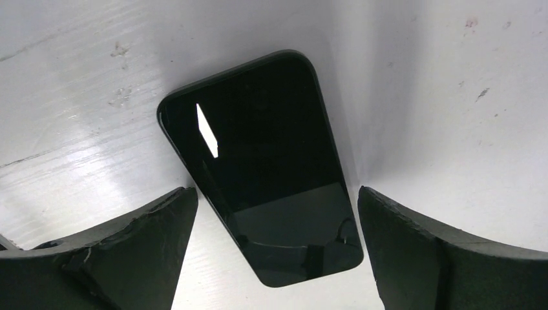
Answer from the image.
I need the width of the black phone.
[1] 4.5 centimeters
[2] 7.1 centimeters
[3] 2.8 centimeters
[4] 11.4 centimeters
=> 2
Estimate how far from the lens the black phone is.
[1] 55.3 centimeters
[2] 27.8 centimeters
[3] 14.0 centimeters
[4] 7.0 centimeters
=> 3
